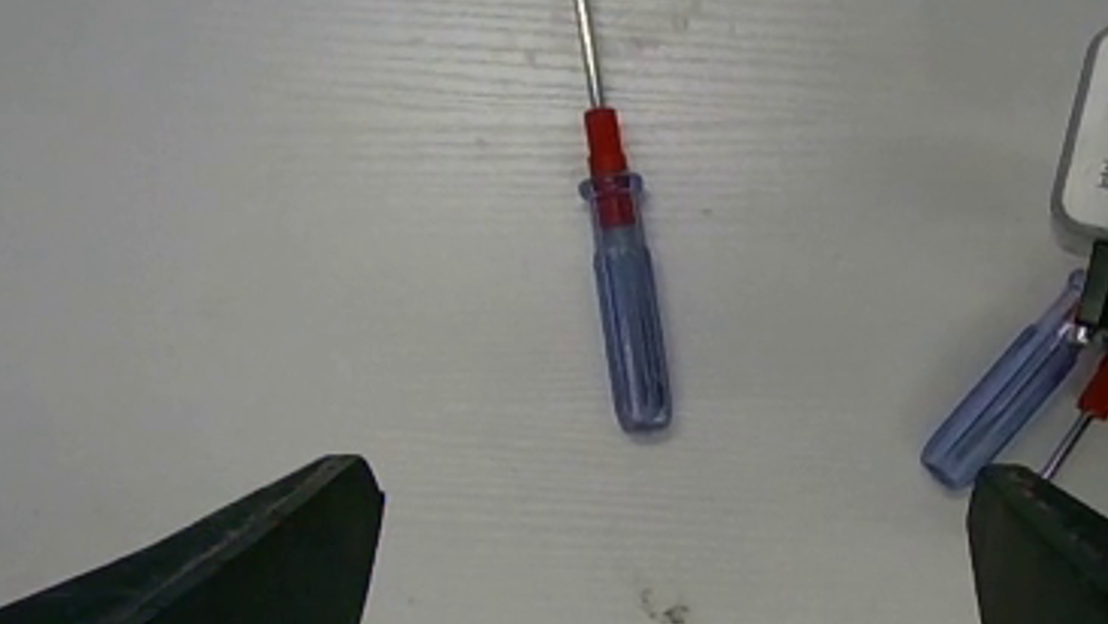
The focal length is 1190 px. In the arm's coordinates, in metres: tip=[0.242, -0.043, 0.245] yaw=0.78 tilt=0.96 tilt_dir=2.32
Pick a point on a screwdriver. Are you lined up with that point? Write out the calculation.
Screwdriver: at (616, 189)
Spot straight below the gripper: (663, 457)
Error right in the picture ≈ -0.015 m
Error up in the picture ≈ 0.083 m
Picture right, in the arm's axes = (cos(yaw), sin(yaw)) = (cos(0.78), sin(0.78)) = (0.711, 0.703)
Picture up, in the arm's axes = (-sin(yaw), cos(yaw)) = (-0.703, 0.711)
Move = error right · picture right + error up · picture up = -0.015 · (0.711, 0.703) + 0.083 · (-0.703, 0.711) = (-0.069, 0.048) m
Target = tip + move = (0.242, -0.043) + (-0.069, 0.048) = (0.173, 0.005) m
Length of the move = √((-0.069)² + 0.048²) = 0.084 m
Lined up (within 0.02 m)? 0.084 ≥ 0.02, so no
